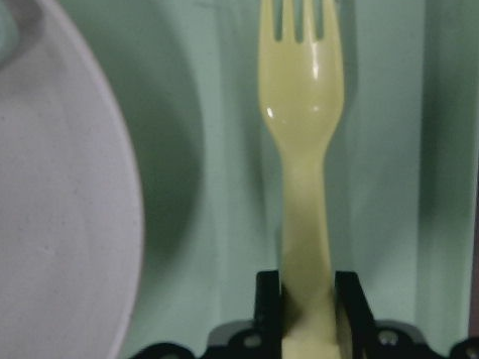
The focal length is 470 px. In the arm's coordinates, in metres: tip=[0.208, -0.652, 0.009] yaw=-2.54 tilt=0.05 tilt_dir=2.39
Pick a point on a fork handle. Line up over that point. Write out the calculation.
Fork handle: at (309, 307)
Where the gripper would land: (308, 305)
Error right in the image: about 0.000 m
Error up in the image: about 0.006 m
Image right, in the arm's axes = (cos(yaw), sin(yaw)) = (cos(-2.54), sin(-2.54)) = (-0.824, -0.566)
Image up, in the arm's axes = (-sin(yaw), cos(yaw)) = (0.566, -0.824)
Move = error right * image right + error up * image up = 0.000 * (-0.824, -0.566) + 0.006 * (0.566, -0.824) = (0.003, -0.005) m
Goal = tip + move = (0.208, -0.652) + (0.003, -0.005) = (0.211, -0.657) m
Distance to move = sqrt(0.003^2 + (-0.005)^2) = 0.006 m
Lined up before moving (within 0.02 m)? 0.006 < 0.02, so yes
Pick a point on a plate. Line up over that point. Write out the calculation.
Plate: at (44, 209)
Where the gripper would land: (308, 305)
Error right in the image: about -0.088 m
Error up in the image: about 0.035 m
Image right, in the arm's axes = (cos(yaw), sin(yaw)) = (cos(-2.54), sin(-2.54)) = (-0.824, -0.566)
Image up, in the arm's axes = (-sin(yaw), cos(yaw)) = (0.566, -0.824)
Move = error right * image right + error up * image up = -0.088 * (-0.824, -0.566) + 0.035 * (0.566, -0.824) = (0.092, 0.021) m
Goal = tip + move = (0.208, -0.652) + (0.092, 0.021) = (0.300, -0.631) m
Distance to move = sqrt(0.092^2 + 0.021^2) = 0.094 m
Lined up before moving (within 0.02 m)? 0.094 >= 0.02, so no
